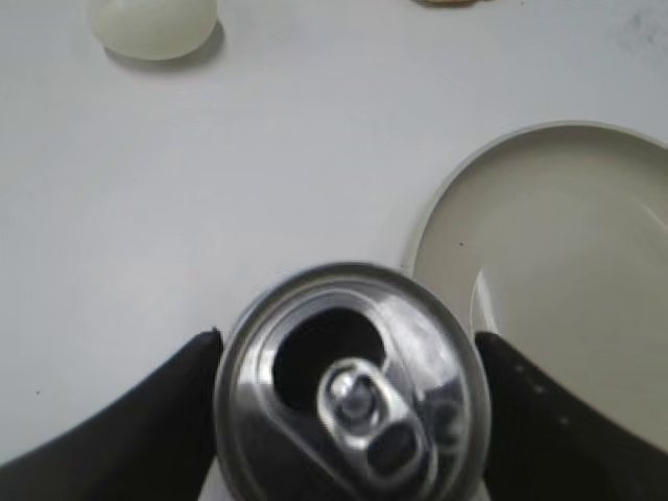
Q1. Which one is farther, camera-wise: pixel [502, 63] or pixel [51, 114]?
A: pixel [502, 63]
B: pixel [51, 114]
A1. A: pixel [502, 63]

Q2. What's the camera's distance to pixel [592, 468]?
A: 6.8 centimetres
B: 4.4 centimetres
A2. A: 6.8 centimetres

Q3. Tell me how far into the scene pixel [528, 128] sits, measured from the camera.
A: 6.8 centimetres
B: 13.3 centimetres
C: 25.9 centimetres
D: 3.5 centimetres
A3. C: 25.9 centimetres

